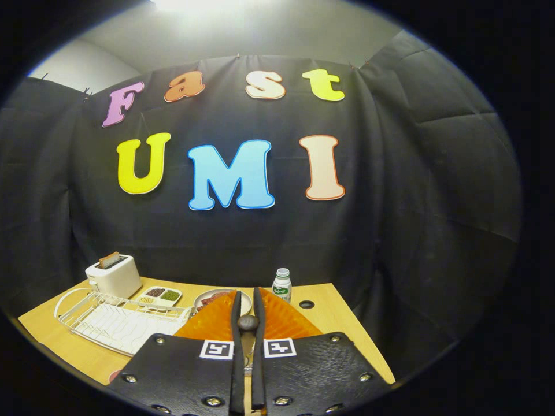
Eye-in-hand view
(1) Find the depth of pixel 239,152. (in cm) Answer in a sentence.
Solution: The distance from the camera to pixel 239,152 is 70.3 cm.
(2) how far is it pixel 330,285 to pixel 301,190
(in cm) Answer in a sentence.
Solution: Taking depth into account, pixel 330,285 and pixel 301,190 are 47.8 cm apart.
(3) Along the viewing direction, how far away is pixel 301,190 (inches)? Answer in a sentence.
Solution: The distance from the camera to pixel 301,190 is 28.8 in.
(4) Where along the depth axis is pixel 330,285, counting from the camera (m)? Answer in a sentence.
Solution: Pixel 330,285 sits 0.734 m from the camera.
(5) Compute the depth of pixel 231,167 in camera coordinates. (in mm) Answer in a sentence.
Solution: From the lens, pixel 231,167 is about 703 mm away.
